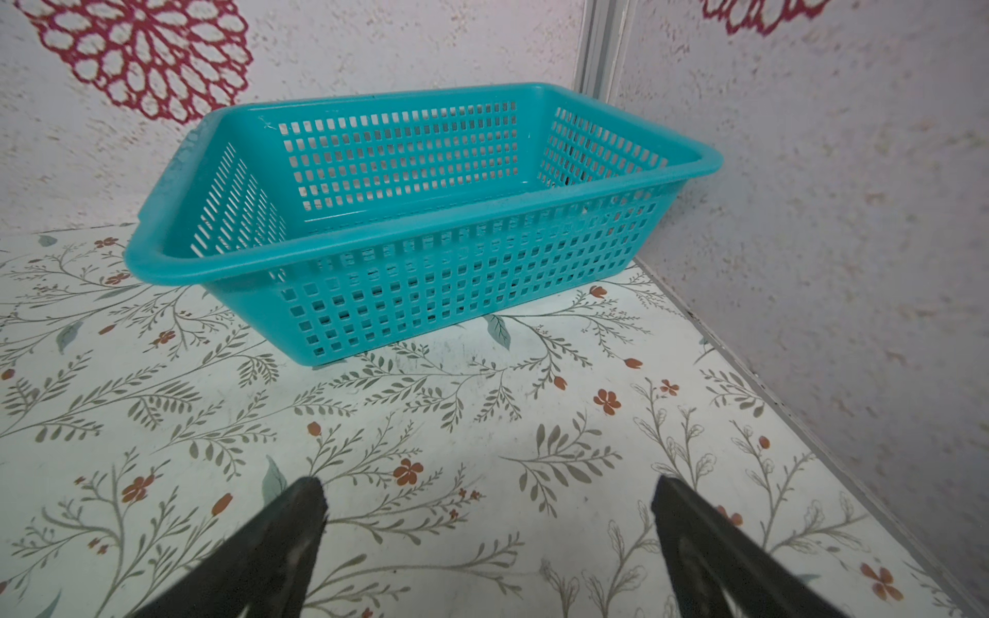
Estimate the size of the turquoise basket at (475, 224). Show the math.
True span ≈ 31.5 cm
Edge pixels: (129, 247), (669, 204)
Apparent span = √((669 − 129)² + (247 − 204)²) = 542 px
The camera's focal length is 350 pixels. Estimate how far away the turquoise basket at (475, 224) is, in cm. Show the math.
Distance = focal length × true span ÷ apparent span = 350 × 31.5 ÷ 542 = 20.3 cm
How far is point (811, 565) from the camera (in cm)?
16.1
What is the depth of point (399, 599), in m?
0.150
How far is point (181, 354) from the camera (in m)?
0.242
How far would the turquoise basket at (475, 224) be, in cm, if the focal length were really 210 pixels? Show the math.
Distance = focal length × true span ÷ apparent span = 210 × 31.5 ÷ 542 = 12.2 cm
